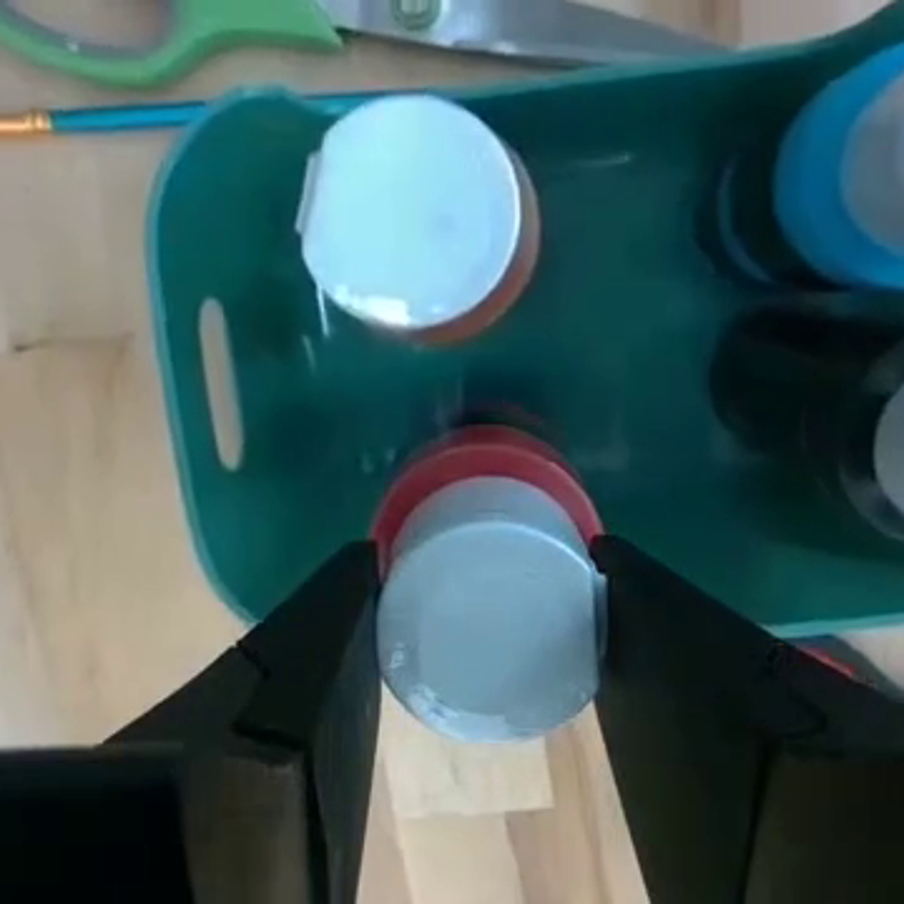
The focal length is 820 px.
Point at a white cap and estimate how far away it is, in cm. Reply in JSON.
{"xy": [410, 199], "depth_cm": 9.6}
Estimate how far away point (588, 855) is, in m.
0.220
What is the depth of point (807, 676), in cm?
6.8
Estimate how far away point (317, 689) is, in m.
0.066
